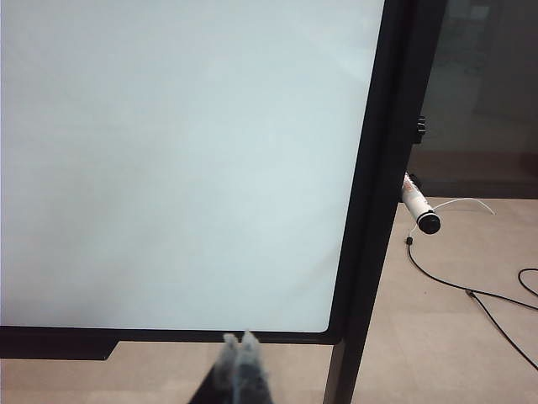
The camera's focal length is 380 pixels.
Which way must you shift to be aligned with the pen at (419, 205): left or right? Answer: right
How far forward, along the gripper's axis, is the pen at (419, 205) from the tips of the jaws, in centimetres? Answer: approximately 18.1 centimetres
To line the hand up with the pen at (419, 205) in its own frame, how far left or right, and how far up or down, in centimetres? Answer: right: 11.3 centimetres, down: 7.0 centimetres
